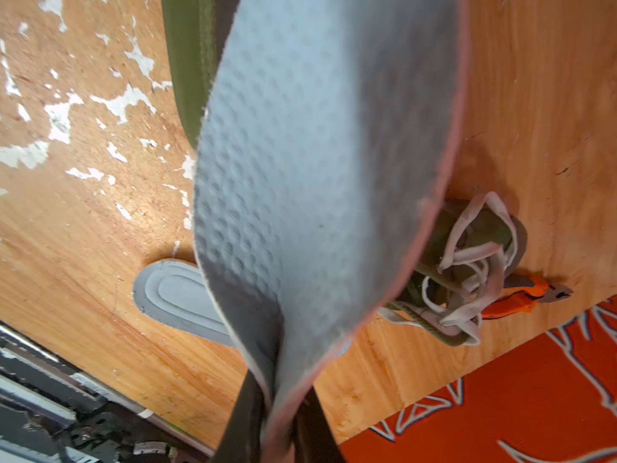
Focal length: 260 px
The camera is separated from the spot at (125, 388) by 256 mm.
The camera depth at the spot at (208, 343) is 263 mm.
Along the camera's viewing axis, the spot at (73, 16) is 125 mm out.
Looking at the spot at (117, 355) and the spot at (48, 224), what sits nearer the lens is the spot at (48, 224).
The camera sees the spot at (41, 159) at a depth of 147 mm.
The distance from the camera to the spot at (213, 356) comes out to 273 mm.
